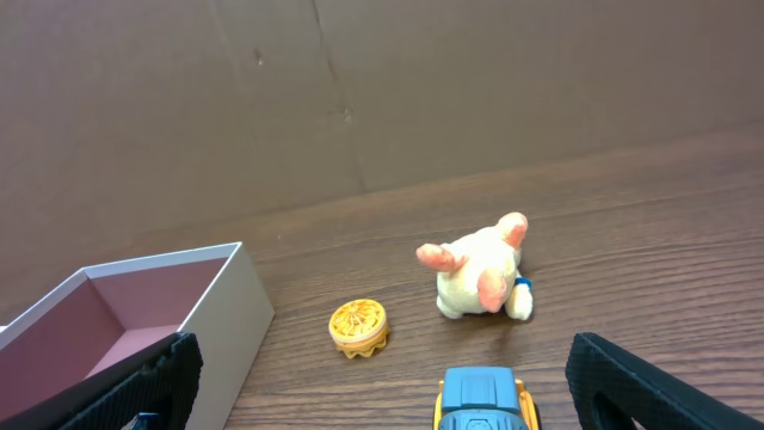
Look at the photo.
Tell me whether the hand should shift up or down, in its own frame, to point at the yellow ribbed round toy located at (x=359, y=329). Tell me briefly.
Shift down.

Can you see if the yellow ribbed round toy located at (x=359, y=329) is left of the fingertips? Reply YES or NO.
YES

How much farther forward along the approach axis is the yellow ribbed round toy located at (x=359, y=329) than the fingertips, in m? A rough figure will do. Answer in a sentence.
The approach-axis offset between the TCP and the yellow ribbed round toy located at (x=359, y=329) is 0.19 m.

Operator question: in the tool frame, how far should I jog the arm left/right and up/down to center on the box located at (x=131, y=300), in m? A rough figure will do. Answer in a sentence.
It's 0.28 m left and 0.19 m down in the gripper's frame.

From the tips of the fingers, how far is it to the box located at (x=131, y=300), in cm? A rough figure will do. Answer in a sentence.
The distance from the fingertips to the box located at (x=131, y=300) is 43 cm.

